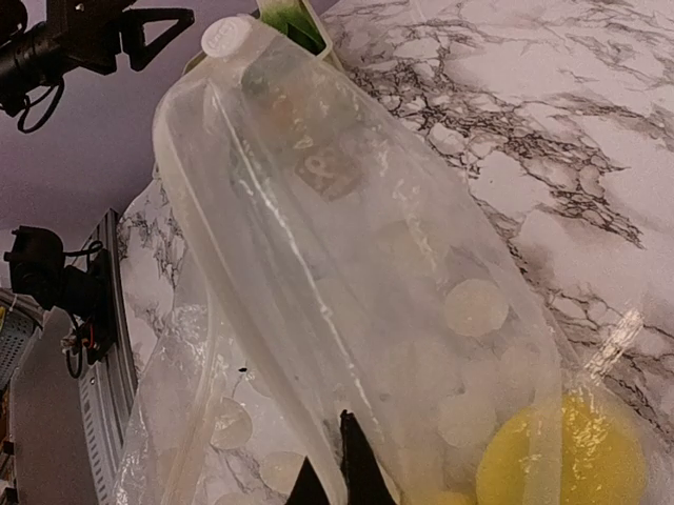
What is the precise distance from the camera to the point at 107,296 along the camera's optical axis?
0.432 m

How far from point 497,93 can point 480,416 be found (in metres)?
0.244

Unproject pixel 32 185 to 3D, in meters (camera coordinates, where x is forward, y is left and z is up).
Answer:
(0.504, 0.542, 0.116)

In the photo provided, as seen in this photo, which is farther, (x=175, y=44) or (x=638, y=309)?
(x=175, y=44)

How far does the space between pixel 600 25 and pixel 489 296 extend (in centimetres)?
28.9

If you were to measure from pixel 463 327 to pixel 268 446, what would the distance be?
15.3 cm

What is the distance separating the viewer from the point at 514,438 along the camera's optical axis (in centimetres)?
14.0

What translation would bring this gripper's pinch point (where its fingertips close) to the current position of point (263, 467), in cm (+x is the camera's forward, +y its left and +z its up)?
(12.4, 4.6, -9.9)

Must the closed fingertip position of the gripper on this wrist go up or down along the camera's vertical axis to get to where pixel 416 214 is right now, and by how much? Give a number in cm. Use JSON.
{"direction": "up", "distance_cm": 7.6}

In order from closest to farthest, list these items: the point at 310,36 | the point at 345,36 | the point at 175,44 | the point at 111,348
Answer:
1. the point at 310,36
2. the point at 111,348
3. the point at 345,36
4. the point at 175,44

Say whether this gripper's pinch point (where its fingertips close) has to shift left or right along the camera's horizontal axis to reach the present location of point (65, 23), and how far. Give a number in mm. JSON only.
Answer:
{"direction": "left", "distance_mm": 201}

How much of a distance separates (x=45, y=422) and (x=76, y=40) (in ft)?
1.838

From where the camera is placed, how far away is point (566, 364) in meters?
0.156

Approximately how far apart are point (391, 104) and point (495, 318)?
0.217 m

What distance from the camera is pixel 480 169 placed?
0.237m

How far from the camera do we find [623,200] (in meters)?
0.171

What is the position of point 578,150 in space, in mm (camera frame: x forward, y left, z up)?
(201, -171, 67)

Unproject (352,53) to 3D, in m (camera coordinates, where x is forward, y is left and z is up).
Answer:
(0.397, -0.029, 0.238)

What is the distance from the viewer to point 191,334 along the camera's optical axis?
313 millimetres

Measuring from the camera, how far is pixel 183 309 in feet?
1.094

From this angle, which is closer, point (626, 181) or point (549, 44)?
point (626, 181)

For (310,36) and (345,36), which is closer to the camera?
(310,36)

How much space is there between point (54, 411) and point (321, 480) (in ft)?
1.929

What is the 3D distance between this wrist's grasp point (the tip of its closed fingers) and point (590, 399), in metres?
0.140

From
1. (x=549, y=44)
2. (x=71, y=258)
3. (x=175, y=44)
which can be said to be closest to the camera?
(x=549, y=44)

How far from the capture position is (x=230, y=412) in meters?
0.254

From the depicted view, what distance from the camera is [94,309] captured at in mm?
423
